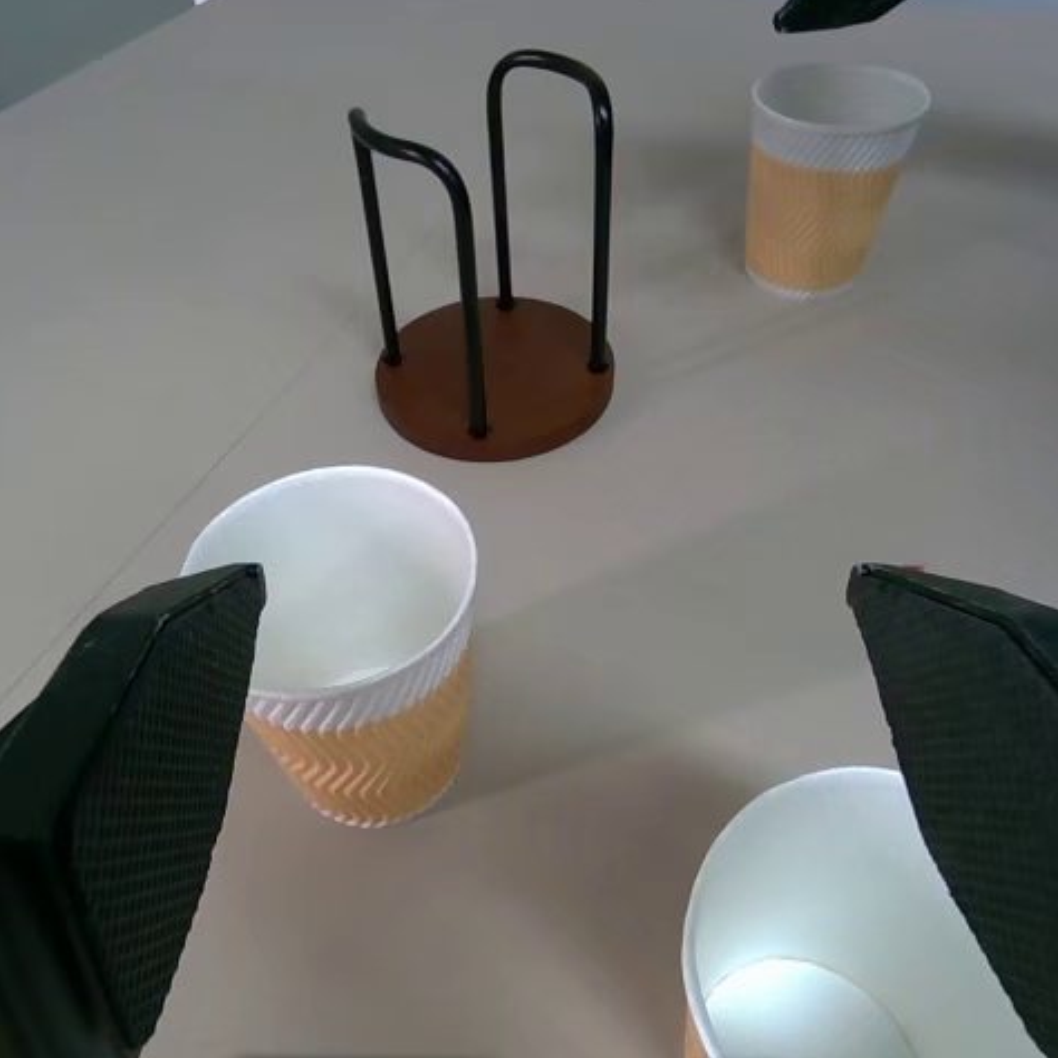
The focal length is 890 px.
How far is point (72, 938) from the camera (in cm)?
6.2
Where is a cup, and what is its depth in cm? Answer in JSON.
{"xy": [358, 701], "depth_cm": 19.3}
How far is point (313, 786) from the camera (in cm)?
23.1
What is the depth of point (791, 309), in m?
0.41
